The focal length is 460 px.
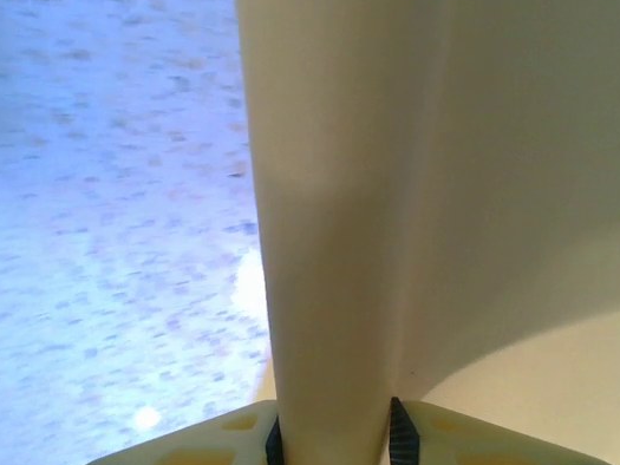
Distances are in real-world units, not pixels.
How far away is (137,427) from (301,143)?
0.576ft

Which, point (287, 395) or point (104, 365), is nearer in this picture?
point (287, 395)

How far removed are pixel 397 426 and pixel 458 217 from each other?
4.4cm

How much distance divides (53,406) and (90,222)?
0.331ft

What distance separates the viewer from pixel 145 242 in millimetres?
160

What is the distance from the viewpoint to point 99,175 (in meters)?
0.16

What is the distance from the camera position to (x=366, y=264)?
70mm

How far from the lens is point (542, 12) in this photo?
79mm

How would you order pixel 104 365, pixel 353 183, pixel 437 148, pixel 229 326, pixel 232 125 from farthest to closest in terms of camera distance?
pixel 104 365
pixel 229 326
pixel 232 125
pixel 437 148
pixel 353 183

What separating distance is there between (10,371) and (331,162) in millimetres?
216

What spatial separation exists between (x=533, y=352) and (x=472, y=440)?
43 mm

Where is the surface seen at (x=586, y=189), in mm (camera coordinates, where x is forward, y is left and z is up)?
(87, -54, 8)

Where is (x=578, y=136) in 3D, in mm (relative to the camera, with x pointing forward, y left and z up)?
(85, -50, 18)

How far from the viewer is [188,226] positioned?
0.495 feet

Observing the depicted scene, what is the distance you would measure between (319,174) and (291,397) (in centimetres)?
3.7

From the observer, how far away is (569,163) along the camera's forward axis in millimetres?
87

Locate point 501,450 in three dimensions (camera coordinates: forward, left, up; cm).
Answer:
(6.6, -2.9, -3.3)

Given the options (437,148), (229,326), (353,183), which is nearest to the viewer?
(353,183)

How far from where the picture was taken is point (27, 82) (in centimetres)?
15.6

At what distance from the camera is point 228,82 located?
13.0 centimetres

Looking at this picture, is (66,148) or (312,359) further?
(66,148)

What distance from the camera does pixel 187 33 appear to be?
0.428ft

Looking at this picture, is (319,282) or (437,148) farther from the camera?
(437,148)
